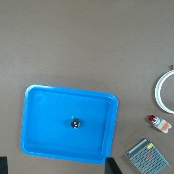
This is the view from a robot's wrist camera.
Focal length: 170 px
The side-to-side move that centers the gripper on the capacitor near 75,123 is 40 millimetres right.
